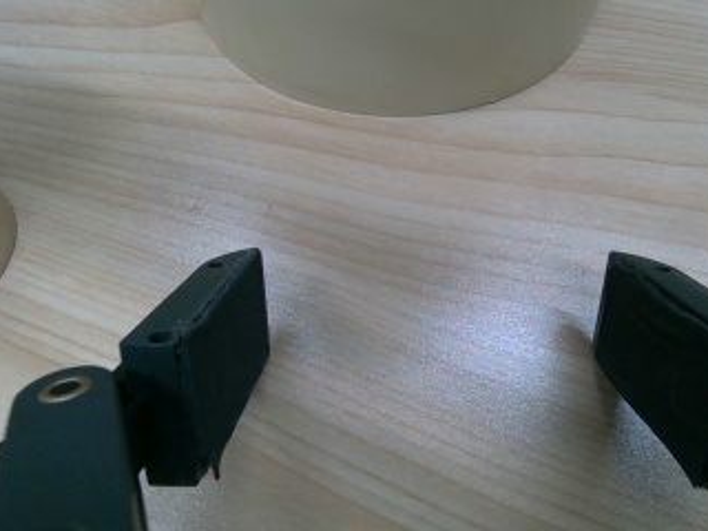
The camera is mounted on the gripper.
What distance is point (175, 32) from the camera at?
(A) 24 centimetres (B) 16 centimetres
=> (B) 16 centimetres
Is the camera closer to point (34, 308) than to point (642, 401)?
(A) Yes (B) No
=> (B) No
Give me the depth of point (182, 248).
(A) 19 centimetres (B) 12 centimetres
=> (B) 12 centimetres
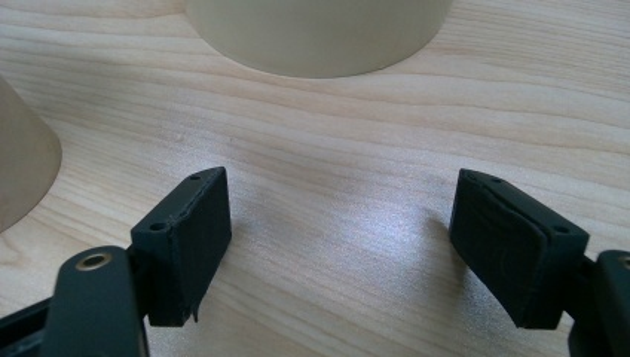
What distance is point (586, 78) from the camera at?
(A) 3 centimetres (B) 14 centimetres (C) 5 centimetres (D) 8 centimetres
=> (B) 14 centimetres
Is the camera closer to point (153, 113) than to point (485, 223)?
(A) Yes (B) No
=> (B) No
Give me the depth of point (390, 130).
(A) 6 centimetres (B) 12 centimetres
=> (B) 12 centimetres
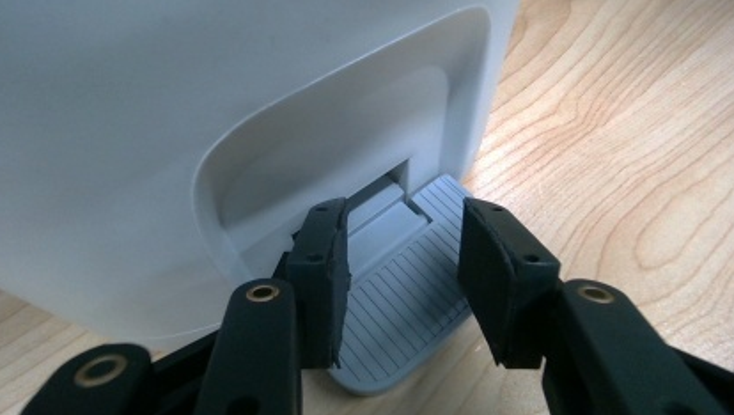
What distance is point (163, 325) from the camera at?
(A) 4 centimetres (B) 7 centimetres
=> (B) 7 centimetres
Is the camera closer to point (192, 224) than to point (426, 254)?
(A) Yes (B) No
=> (A) Yes
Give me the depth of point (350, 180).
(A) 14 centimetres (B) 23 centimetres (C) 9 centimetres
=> (C) 9 centimetres
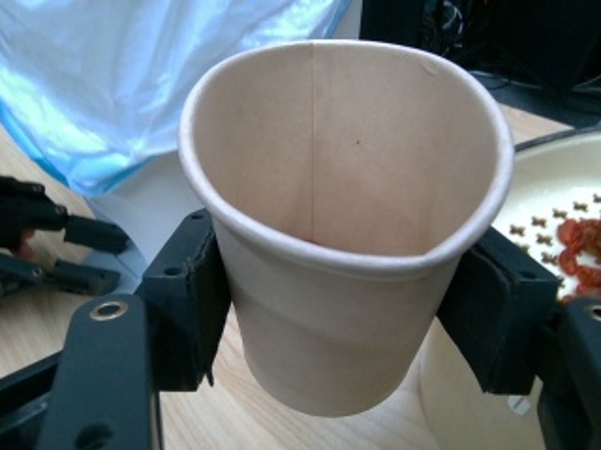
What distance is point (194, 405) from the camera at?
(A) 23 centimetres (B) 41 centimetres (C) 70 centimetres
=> (A) 23 centimetres
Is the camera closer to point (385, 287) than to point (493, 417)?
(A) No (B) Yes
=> (B) Yes
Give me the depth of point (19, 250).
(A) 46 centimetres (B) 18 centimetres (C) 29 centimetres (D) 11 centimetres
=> (C) 29 centimetres
